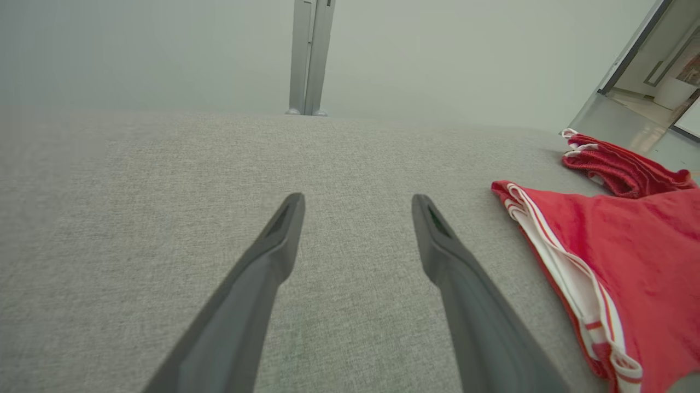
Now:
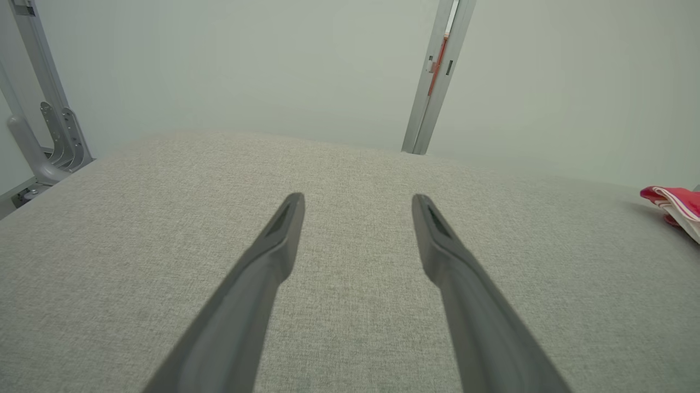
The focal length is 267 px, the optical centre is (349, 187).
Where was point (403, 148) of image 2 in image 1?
[291, 105]
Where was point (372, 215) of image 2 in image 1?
[178, 242]
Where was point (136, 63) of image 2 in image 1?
out of view
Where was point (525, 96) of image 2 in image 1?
[418, 36]
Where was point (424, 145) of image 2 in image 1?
[316, 103]
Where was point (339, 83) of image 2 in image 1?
[184, 27]
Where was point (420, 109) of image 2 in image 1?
[302, 58]
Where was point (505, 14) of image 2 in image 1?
out of view
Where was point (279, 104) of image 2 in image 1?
[101, 64]
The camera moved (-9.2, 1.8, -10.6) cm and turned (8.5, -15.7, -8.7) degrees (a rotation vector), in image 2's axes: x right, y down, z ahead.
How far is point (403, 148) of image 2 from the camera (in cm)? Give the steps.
In image 1: (291, 105)
Lens distortion: small
Without the rotation = (291, 105) rotated by (-8.5, 15.7, 8.7) degrees = (375, 146)
Shift in x = 375 - 403 = -28 px
Pixels from centre = 375 - 349 = 26 px
Depth = (focal length · move right - pixels from centre · move ahead) / shift = (267 · (-9.2) - 26 · (-10.6)) / (-28) = (-2456.4 - (-275.6)) / (-28) = -2180.8 / (-28) = 77.9 cm
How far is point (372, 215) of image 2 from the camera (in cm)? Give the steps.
In image 1: (178, 242)
Lens distortion: small
Without the rotation = (178, 242) rotated by (-8.5, 15.7, 8.7) degrees = (256, 256)
Shift in x = 256 - 372 = -116 px
Pixels from centre = 256 - 349 = -93 px
Depth = (focal length · move right - pixels from centre · move ahead) / shift = (267 · (-9.2) - (-93) · (-10.6)) / (-116) = (-2456.4 - 985.8) / (-116) = -3442.2 / (-116) = 29.7 cm
